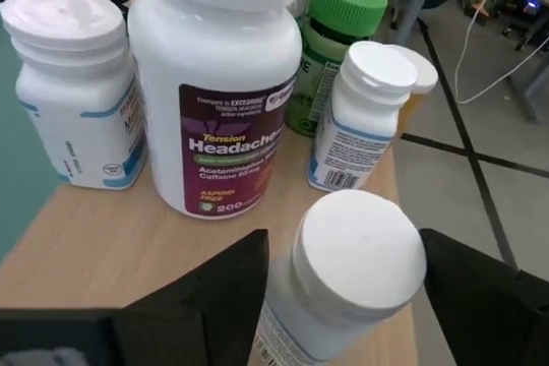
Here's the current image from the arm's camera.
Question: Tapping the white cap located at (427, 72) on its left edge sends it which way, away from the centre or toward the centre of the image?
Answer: away from the centre

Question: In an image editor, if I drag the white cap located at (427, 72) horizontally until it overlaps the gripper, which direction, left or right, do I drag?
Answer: left

